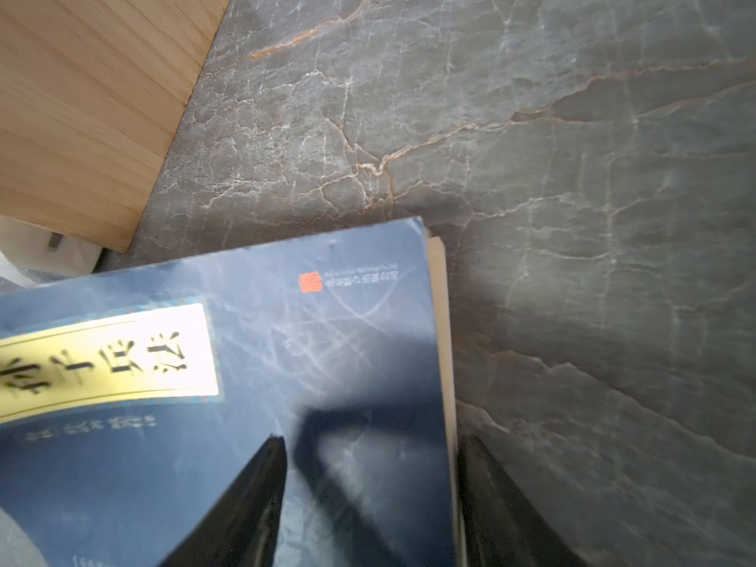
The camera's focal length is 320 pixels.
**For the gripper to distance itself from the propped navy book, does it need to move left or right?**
right

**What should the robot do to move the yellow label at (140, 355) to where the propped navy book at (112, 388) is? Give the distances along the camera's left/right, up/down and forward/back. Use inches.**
left by 0.5, down by 0.5 and forward by 0.1

